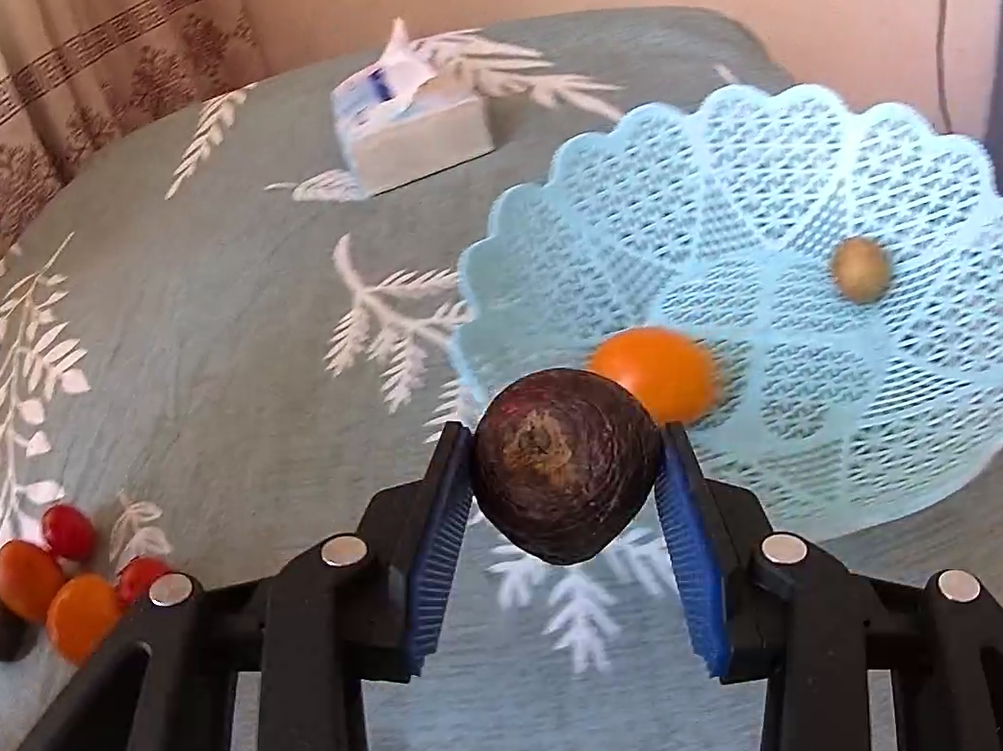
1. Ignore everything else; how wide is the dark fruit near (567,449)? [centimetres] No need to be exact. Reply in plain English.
4 cm wide.
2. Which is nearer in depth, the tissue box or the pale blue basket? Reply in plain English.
That would be the pale blue basket.
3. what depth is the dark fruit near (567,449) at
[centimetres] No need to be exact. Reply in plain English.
Depth: 10 cm.
